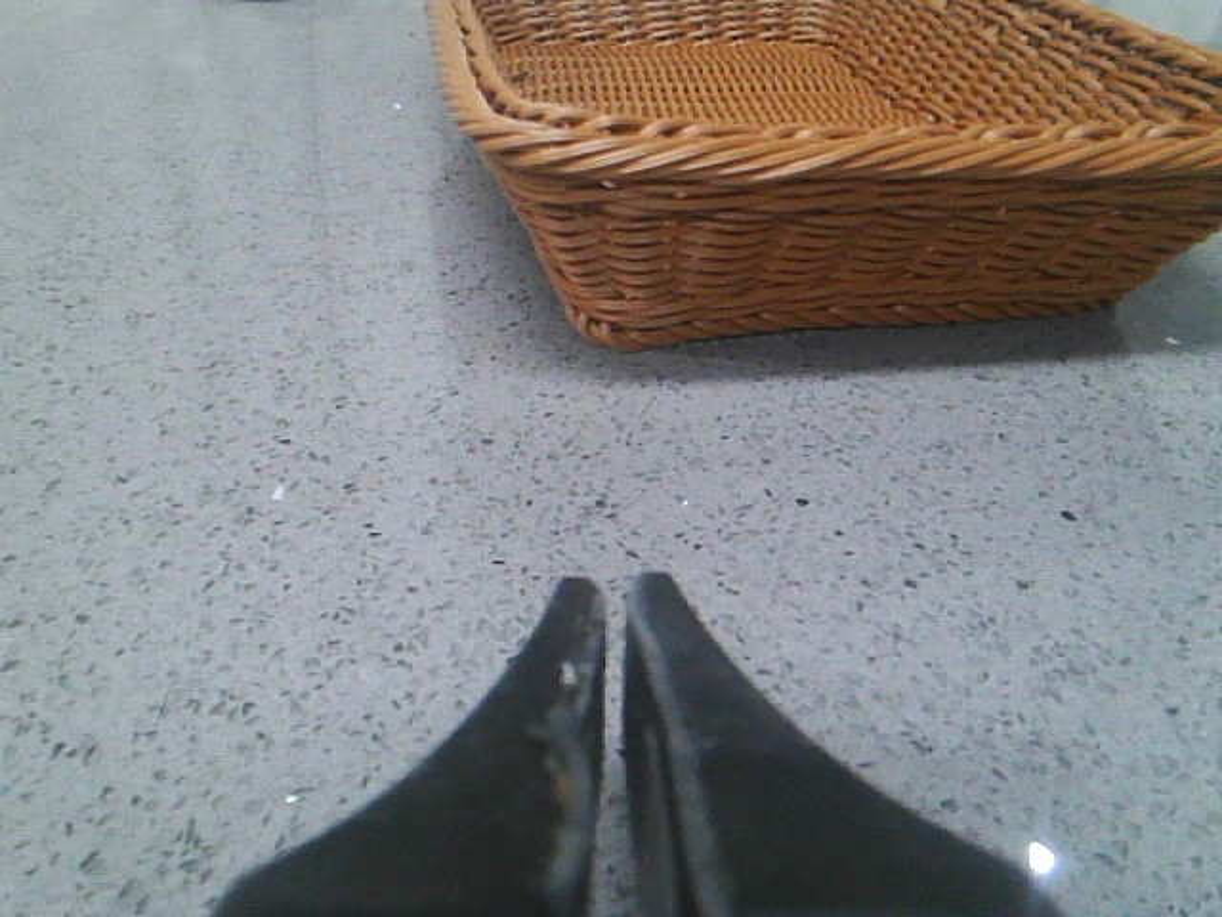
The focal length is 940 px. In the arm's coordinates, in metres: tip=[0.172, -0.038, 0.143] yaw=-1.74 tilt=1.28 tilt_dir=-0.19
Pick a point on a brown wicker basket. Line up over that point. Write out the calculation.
Brown wicker basket: at (732, 167)
Spot straight below the gripper: (581, 860)
Offset right in the picture ≈ 0.024 m
Offset up in the picture ≈ 0.120 m
Picture right, in the arm's axes = (cos(yaw), sin(yaw)) = (cos(-1.74), sin(-1.74)) = (-0.168, -0.986)
Picture up, in the arm's axes = (-sin(yaw), cos(yaw)) = (0.986, -0.168)
Move = offset right × picture right + offset up × picture up = 0.024 × (-0.168, -0.986) + 0.120 × (0.986, -0.168) = (0.114, -0.044) m
New position = tip + move = (0.172, -0.038) + (0.114, -0.044) = (0.286, -0.082) m
Length of the move = √(0.114² + (-0.044)²) = 0.122 m
Lined up to begin with (within 0.02 m)? 0.122 ≥ 0.02, so no
